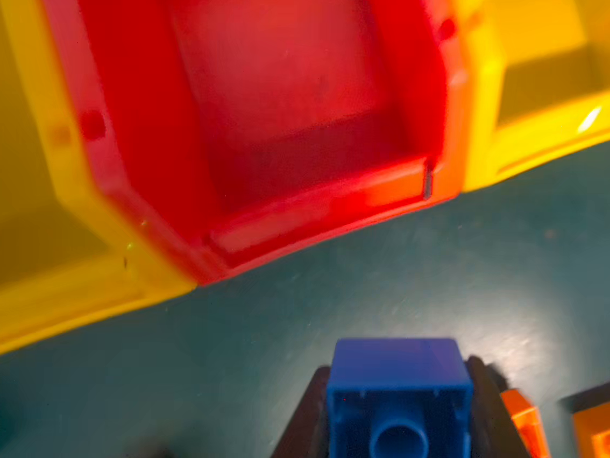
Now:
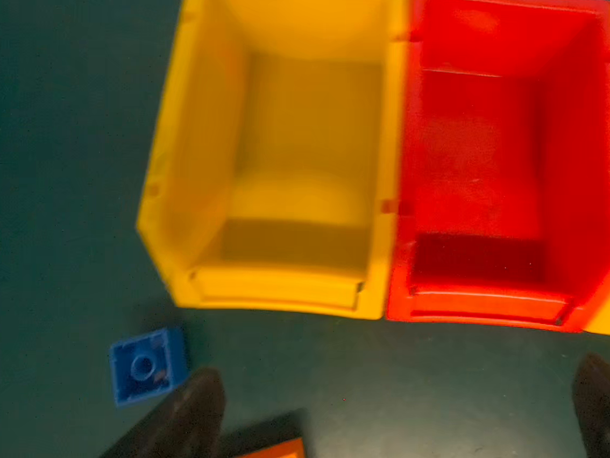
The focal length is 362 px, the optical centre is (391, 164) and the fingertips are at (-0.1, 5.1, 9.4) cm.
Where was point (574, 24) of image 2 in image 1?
out of view
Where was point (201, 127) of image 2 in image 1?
out of view
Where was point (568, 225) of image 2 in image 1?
[406, 67]
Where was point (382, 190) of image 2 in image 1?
[44, 116]
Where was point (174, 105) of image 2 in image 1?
out of view
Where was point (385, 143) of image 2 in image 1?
[22, 45]
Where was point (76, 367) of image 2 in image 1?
out of view
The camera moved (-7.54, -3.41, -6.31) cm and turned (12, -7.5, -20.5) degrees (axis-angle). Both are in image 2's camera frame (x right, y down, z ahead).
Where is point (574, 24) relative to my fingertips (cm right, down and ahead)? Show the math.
Match in image 1: out of view, so can't triangulate
Depth by eye ≈ 21.9 cm
Right of the camera ≈ 11.1 cm
Down from the camera ≈ -8.0 cm
Offset = (right, down, depth) − fingertips = (11.1, -8.0, 21.9) − (-0.1, 5.1, 9.4) = (11.2, -13.1, 12.5) cm
Is that point where the fingertips would close? no
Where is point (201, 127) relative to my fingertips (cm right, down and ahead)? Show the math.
Match in image 1: out of view, so can't triangulate
Depth by eye ≈ 19.8 cm
Right of the camera = (x − centre x) × depth ÷ focal length = (201 − 391) × 19.8 ÷ 362 = -10.4 cm
Down from the camera = (y − centre y) × depth ÷ focal length = (127 − 164) × 19.8 ÷ 362 = -2.0 cm
Offset = (right, down, depth) − fingertips = (-10.4, -2.0, 19.8) − (-0.1, 5.1, 9.4) = (-10.3, -7.1, 10.4) cm
Is that point where the fingertips would close? no
